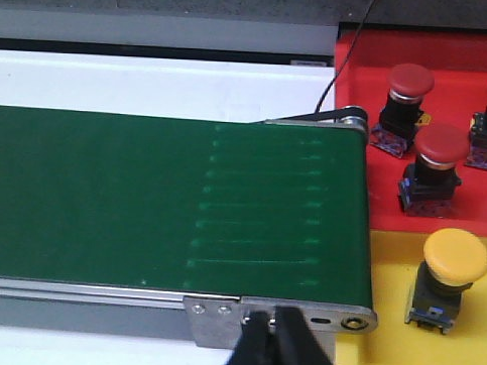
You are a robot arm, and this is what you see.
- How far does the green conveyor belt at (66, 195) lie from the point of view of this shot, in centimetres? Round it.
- roughly 34 centimetres
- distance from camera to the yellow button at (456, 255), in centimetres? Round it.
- roughly 30 centimetres
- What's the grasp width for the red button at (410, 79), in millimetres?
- roughly 36 millimetres
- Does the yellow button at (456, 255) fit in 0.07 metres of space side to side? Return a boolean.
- true
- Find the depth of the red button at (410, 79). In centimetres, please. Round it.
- roughly 40 centimetres
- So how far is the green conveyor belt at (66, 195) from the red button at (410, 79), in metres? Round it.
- roughly 0.28 metres
